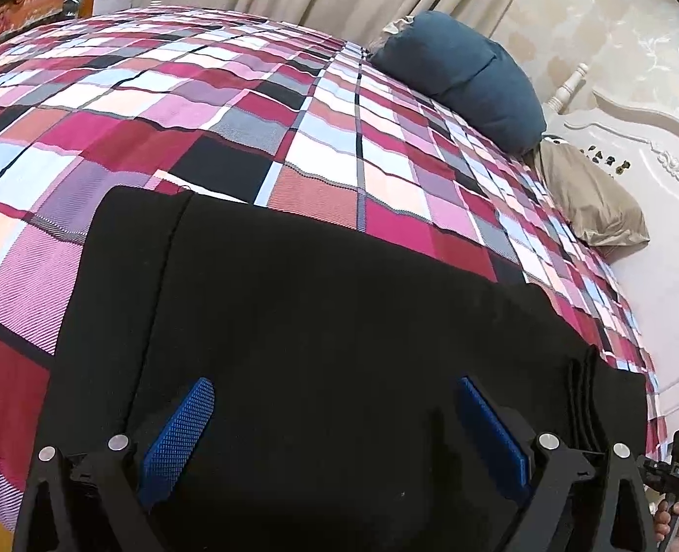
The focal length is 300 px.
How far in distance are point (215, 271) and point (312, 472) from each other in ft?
0.287

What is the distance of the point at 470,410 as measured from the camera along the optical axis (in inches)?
3.49

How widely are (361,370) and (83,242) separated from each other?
0.496ft

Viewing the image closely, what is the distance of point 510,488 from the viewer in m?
0.052

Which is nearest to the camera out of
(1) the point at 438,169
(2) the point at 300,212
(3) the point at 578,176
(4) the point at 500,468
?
(4) the point at 500,468

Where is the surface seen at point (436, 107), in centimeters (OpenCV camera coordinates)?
(24.7, -43.2, 65.3)

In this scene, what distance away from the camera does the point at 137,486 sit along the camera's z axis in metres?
0.047

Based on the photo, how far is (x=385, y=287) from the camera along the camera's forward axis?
0.146 m

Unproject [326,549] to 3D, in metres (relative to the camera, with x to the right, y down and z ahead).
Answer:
(-0.004, 0.101, 0.077)

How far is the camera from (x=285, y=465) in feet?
0.313

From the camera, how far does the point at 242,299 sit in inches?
4.47

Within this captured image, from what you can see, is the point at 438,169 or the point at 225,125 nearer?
the point at 225,125

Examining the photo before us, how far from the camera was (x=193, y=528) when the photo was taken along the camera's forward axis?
66 millimetres

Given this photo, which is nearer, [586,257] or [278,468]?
[278,468]

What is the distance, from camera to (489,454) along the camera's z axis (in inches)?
2.73

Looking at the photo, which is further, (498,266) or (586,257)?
(586,257)

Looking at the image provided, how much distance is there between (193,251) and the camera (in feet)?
0.361

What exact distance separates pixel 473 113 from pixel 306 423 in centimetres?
85.5

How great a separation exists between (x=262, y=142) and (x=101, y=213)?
0.150 metres

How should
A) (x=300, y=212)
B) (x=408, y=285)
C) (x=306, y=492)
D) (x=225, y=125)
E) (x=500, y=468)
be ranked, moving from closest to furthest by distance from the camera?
(x=500, y=468)
(x=306, y=492)
(x=408, y=285)
(x=300, y=212)
(x=225, y=125)

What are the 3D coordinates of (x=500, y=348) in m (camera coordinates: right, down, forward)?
(0.102, 0.044, 0.167)

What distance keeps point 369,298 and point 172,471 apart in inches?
4.29

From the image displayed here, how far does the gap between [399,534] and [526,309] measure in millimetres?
171
